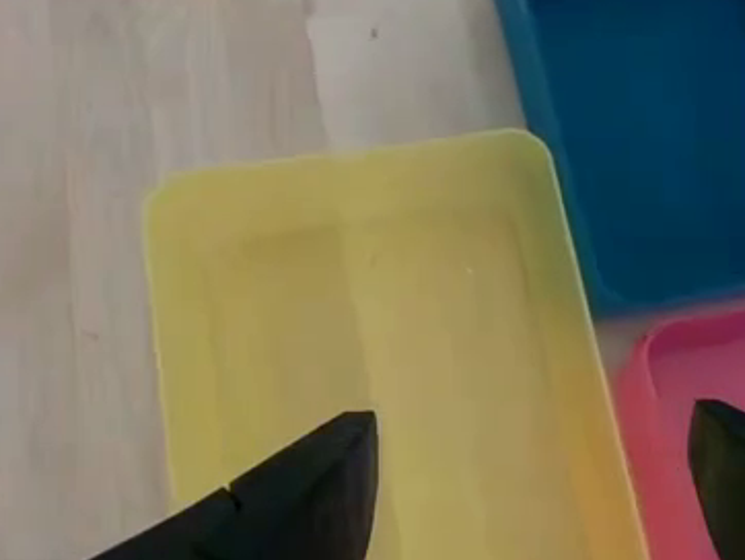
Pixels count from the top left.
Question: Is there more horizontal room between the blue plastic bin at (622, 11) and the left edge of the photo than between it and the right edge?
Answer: yes

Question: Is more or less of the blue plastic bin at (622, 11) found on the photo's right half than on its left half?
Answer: more

